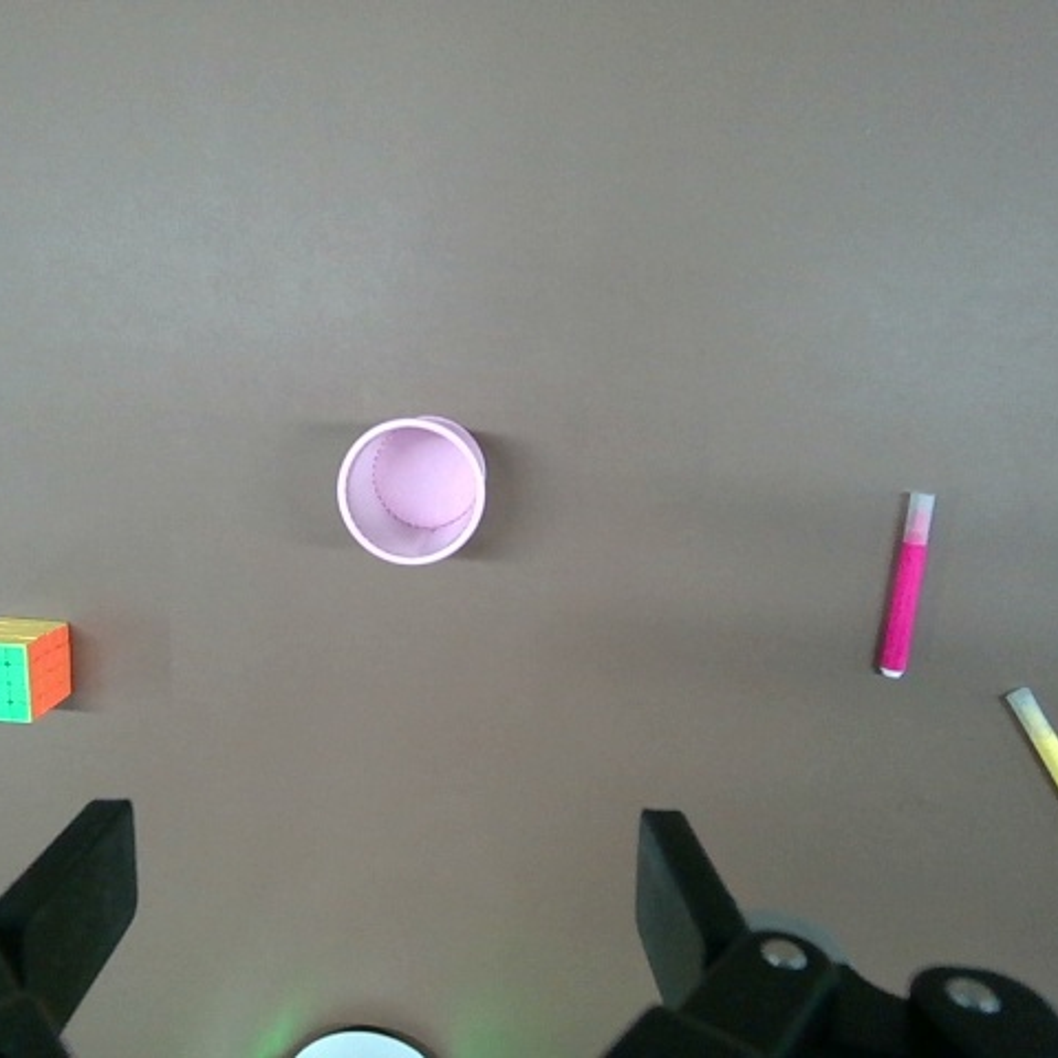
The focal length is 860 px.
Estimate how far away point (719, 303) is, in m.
0.576
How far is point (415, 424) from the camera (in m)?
0.529
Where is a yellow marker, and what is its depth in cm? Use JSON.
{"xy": [1023, 704], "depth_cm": 60.5}
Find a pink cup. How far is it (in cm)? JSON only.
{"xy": [413, 483], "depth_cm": 61.4}
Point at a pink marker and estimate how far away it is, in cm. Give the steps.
Location: (911, 563)
Edges: (890, 675), (924, 495)
Size in the image = √((924 - 890)² + (675 - 495)²) = 183 px
Real size ≈ 12.9 cm
Distance = focal length · real size / size in the image = 860 · 12.9 / 183 = 60.6 cm
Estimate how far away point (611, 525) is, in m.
0.612
